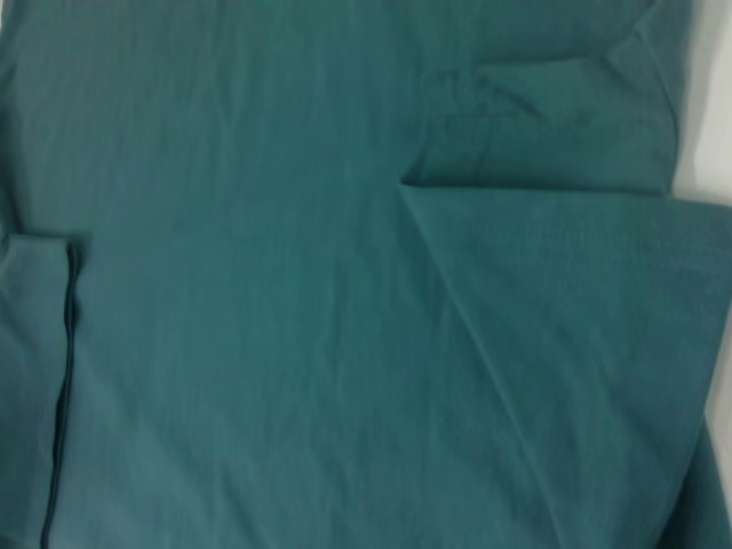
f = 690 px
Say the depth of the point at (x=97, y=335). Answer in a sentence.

The distance from the camera to the point at (x=97, y=335) comes out to 41.6 cm.

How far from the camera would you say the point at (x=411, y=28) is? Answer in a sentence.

The depth of the point at (x=411, y=28) is 30.4 cm.

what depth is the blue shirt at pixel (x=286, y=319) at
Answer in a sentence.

The depth of the blue shirt at pixel (x=286, y=319) is 32.2 cm.

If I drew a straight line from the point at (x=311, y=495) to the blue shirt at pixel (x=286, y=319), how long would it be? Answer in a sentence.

The straight-line distance between the point at (x=311, y=495) and the blue shirt at pixel (x=286, y=319) is 7.9 cm.

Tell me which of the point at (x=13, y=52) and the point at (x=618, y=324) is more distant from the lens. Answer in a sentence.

When the point at (x=13, y=52) and the point at (x=618, y=324) are compared by camera distance, the farther is the point at (x=13, y=52).

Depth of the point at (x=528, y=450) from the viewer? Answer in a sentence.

The distance from the camera to the point at (x=528, y=450) is 24.0 cm.

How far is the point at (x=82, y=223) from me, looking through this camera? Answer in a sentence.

From the lens, the point at (x=82, y=223) is about 44.7 cm away.

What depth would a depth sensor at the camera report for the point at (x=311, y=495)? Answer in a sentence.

The point at (x=311, y=495) has a depth from the camera of 29.6 cm.

